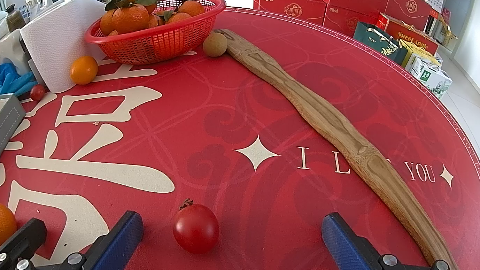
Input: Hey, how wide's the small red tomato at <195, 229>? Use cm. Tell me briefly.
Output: Roughly 2.1 centimeters.
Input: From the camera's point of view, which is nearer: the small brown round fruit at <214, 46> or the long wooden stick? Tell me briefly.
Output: The long wooden stick is closer.
